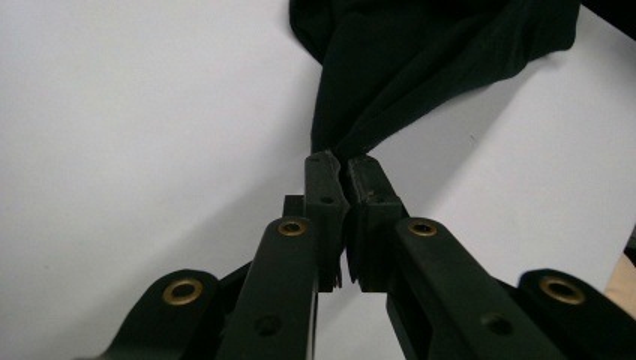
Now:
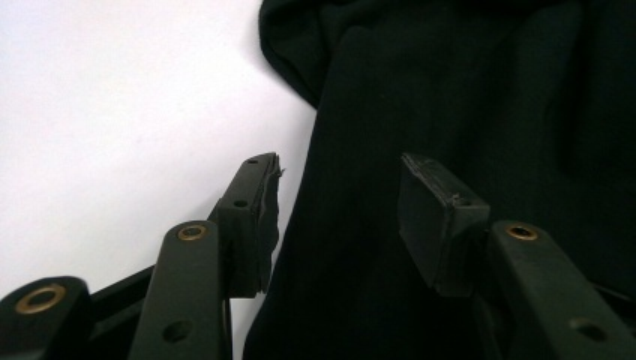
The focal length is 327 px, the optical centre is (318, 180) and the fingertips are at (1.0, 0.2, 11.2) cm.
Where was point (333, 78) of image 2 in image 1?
[335, 44]
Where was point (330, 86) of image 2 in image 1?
[332, 53]
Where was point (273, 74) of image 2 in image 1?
[295, 40]
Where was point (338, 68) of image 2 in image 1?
[339, 38]
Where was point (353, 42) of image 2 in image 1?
[351, 23]
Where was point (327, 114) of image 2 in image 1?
[329, 78]
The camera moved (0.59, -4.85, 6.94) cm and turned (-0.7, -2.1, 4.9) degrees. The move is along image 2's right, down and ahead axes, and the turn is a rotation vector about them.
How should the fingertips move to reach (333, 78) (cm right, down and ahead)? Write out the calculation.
Same point in image 1: (335, 44)
Lens distortion: small
With the camera's turn undone = (335, 44) rotated by (0.7, 2.1, -4.9) degrees = (335, 38)
Disparity in y = 38 - 78 = -40 px
Pixels from centre = 38 - 180 = -142 px
Depth = (focal length × move down - pixels from centre × move ahead) / disparity = (327 × (-4.85) - (-142) × 6.94) / (-40) = (-1585.95 - (-985.48)) / (-40) = -600.47 / (-40) = 15.0 cm
Right of the camera = (x - centre x) × depth / focal length = (333 - 318) × 15.0 / 327 = 0.7 cm
Down from the camera = (y - centre y) × depth / focal length = (78 - 180) × 15.0 / 327 = -4.7 cm
Offset = (right, down, depth) - fingertips = (0.7, -4.7, 15.0) - (1.0, 0.2, 11.2) = (-0.3, -4.9, 3.8) cm
Between the fingers? no
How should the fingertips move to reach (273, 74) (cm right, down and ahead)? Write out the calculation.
Same point in image 1: (295, 40)
Lens distortion: small
With the camera's turn undone = (295, 40) rotated by (0.7, 2.1, -4.9) degrees = (295, 38)
Disparity in y = 38 - 74 = -36 px
Pixels from centre = 38 - 180 = -142 px
Depth = (focal length × move down - pixels from centre × move ahead) / disparity = (327 × (-4.85) - (-142) × 6.94) / (-36) = (-1585.95 - (-985.48)) / (-36) = -600.47 / (-36) = 16.7 cm
Right of the camera = (x - centre x) × depth / focal length = (273 - 318) × 16.7 / 327 = -2.3 cm
Down from the camera = (y - centre y) × depth / focal length = (74 - 180) × 16.7 / 327 = -5.4 cm
Offset = (right, down, depth) - fingertips = (-2.3, -5.4, 16.7) - (1.0, 0.2, 11.2) = (-3.3, -5.6, 5.5) cm
Between the fingers? no
